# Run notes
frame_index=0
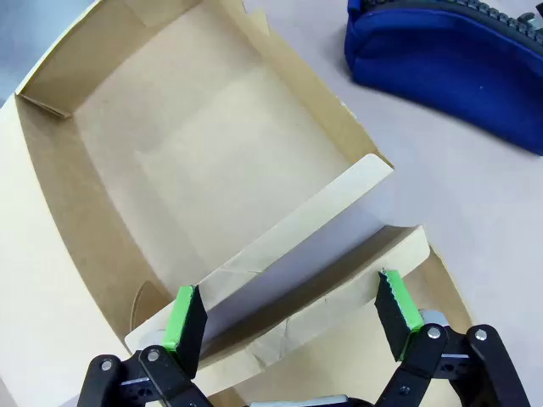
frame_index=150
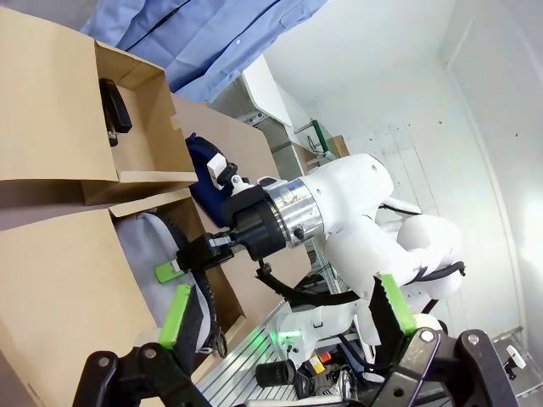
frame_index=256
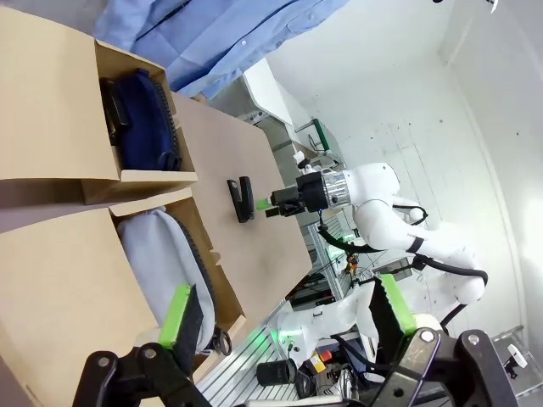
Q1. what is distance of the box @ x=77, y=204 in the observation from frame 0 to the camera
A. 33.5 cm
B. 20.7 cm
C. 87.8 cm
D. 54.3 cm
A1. B

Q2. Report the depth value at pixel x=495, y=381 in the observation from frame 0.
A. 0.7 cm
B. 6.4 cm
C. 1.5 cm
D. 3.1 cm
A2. B

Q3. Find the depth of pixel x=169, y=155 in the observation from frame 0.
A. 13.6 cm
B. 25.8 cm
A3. B

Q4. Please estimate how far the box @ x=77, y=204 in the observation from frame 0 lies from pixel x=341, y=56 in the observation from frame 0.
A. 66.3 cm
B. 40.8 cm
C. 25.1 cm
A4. C

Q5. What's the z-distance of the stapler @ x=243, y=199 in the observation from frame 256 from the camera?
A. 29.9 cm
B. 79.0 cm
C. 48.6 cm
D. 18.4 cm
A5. B

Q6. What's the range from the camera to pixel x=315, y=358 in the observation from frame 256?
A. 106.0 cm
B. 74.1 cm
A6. A

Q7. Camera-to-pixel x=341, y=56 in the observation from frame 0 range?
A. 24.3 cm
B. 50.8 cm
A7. A

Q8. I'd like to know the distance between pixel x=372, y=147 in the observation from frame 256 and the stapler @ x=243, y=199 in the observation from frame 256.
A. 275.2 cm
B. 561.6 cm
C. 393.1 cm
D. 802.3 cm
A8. A

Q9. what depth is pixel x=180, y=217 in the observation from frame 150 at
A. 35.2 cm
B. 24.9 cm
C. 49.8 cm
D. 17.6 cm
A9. C

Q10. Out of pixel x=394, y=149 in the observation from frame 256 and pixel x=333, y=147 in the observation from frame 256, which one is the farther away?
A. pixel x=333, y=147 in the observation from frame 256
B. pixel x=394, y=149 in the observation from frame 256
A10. B

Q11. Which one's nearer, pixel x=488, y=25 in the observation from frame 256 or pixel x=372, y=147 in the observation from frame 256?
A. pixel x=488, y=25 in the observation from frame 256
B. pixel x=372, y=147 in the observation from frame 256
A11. A

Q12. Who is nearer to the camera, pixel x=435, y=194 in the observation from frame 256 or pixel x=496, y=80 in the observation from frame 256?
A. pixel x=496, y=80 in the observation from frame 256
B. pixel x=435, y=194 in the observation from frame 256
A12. A

